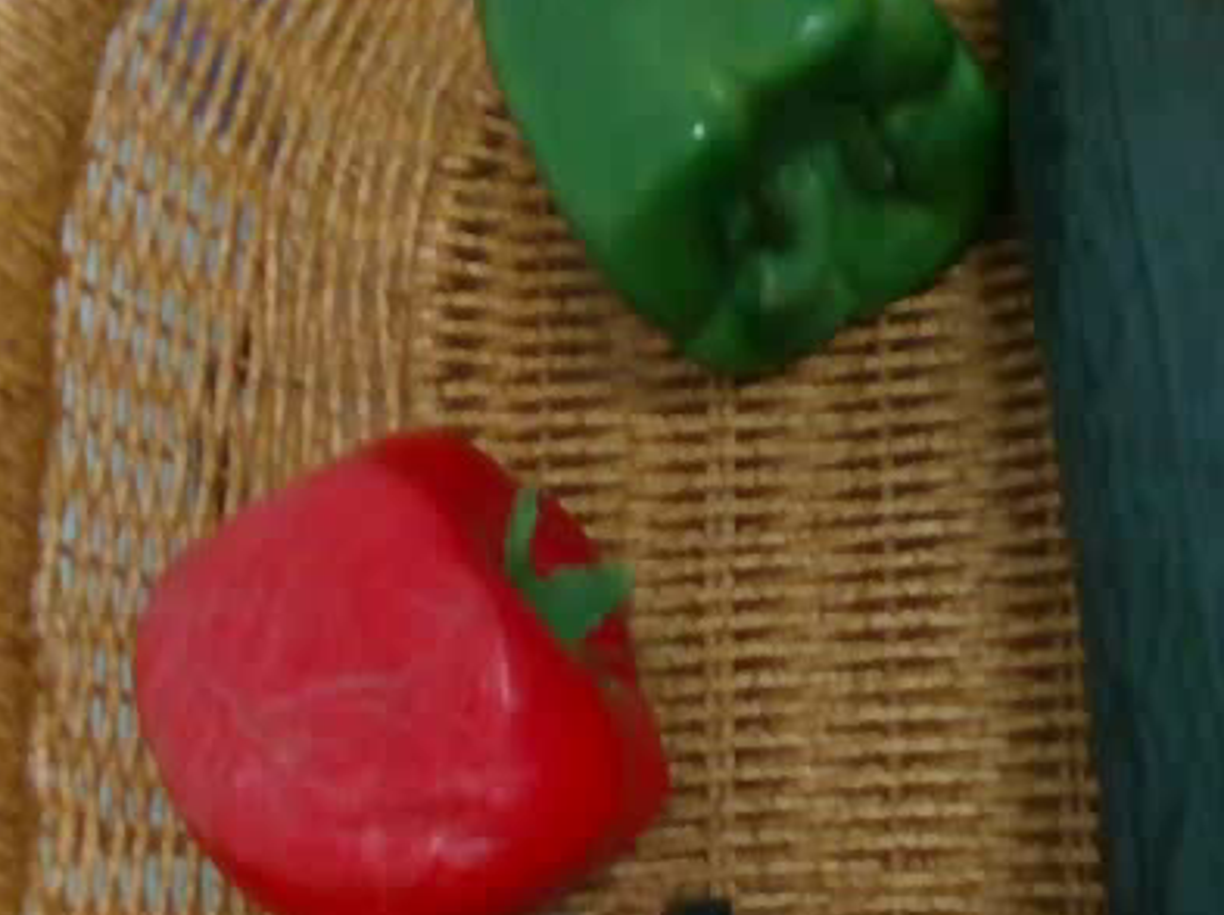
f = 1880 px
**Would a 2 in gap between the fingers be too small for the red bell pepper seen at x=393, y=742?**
yes

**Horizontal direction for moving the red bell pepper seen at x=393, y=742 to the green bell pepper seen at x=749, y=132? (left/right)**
right

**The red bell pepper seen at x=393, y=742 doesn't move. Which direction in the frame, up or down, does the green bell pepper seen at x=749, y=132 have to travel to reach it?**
down

